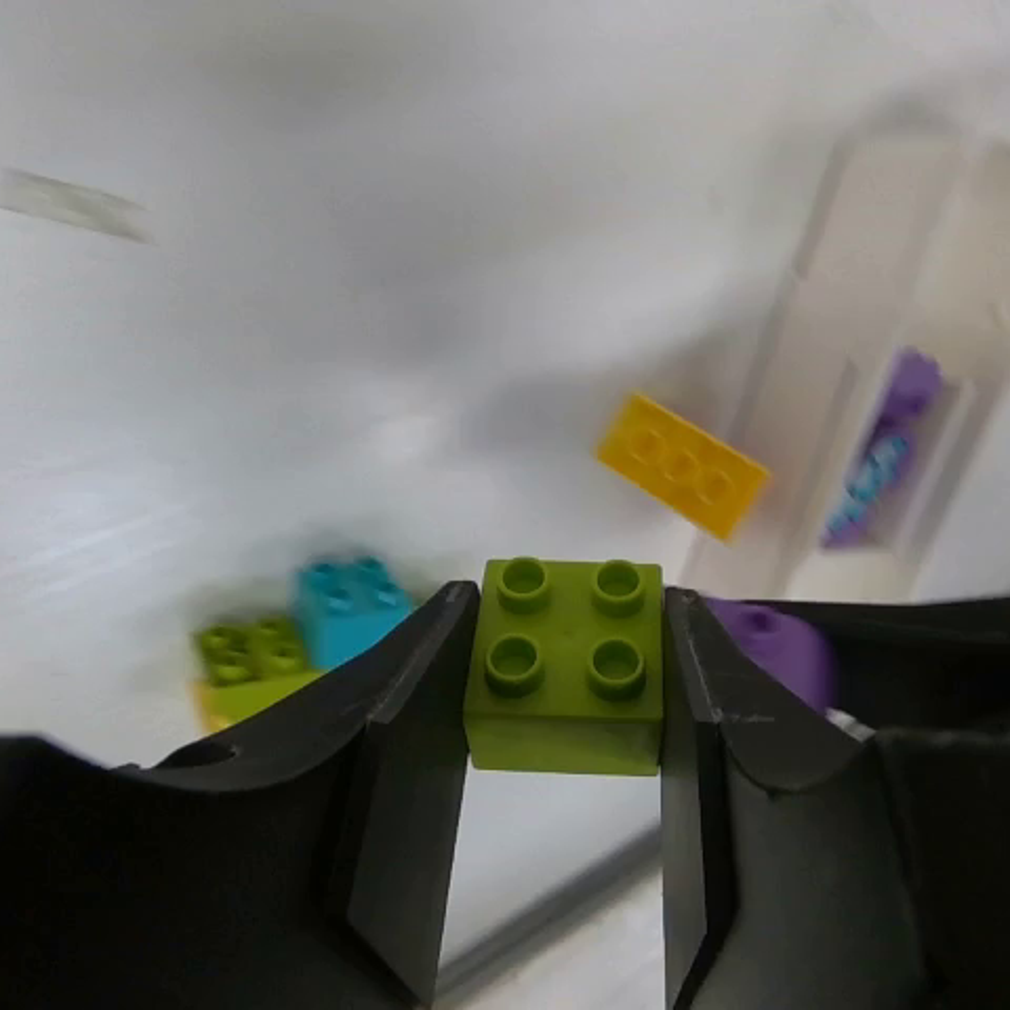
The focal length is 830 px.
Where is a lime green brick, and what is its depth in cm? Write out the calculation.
Pixel: (564, 684)
Edge pixels: (562, 774), (567, 563)
Span in the image = √((567 - 562)² + (774 - 563)²) = 211 px
Real span ≈ 3.6 cm
Depth = focal length × real span / span in the image = 830 × 3.6 / 211 = 14.2 cm
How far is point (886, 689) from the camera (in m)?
0.200
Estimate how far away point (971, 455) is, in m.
0.367
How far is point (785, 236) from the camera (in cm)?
32.9
